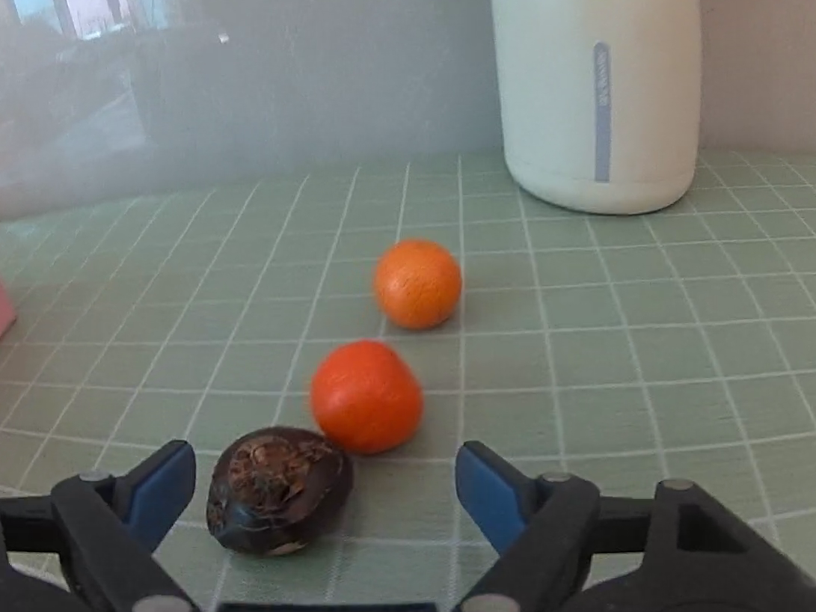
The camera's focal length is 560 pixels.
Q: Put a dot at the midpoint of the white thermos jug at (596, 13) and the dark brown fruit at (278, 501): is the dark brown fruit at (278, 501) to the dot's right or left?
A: left
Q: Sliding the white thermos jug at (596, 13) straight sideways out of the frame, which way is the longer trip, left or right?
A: left
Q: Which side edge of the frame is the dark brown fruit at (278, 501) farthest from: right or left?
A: right
